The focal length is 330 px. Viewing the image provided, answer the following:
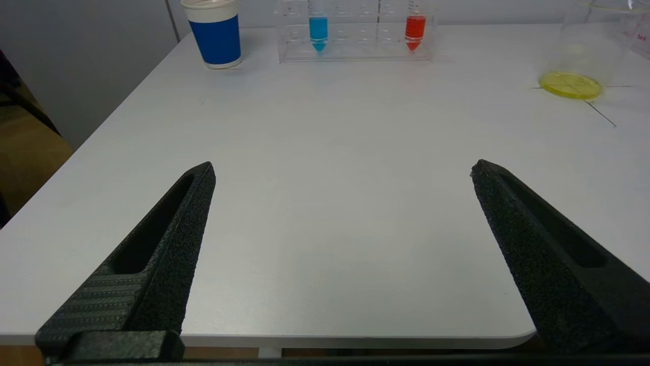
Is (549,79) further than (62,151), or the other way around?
(62,151)

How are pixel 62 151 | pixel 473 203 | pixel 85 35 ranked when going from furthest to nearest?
pixel 62 151
pixel 85 35
pixel 473 203

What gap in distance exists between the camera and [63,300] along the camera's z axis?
23.8 centimetres

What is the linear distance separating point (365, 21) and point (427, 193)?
46.8 centimetres

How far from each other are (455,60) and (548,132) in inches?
7.99

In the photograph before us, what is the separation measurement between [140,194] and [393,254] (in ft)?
0.799

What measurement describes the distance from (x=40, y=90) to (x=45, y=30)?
7.44 inches

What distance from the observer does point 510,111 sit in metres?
0.407

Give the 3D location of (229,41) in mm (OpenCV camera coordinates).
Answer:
(-141, -212, 499)

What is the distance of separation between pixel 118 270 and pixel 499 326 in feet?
0.744

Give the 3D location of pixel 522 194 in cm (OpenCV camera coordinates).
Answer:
(5.9, 0.4, 9.6)

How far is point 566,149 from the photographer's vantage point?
1.148ft

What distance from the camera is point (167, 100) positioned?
45.2 cm

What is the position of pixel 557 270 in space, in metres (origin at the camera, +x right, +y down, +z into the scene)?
(0.055, 0.021, 0.075)

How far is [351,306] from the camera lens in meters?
0.227

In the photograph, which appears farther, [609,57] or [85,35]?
[85,35]

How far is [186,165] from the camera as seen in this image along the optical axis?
0.346 meters

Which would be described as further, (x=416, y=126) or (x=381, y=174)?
(x=416, y=126)

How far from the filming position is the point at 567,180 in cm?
31.5

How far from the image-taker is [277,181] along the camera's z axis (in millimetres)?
323

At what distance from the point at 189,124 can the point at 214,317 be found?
0.259 m

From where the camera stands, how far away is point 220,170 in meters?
0.338

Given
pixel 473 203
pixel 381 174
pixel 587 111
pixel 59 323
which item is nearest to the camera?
pixel 59 323
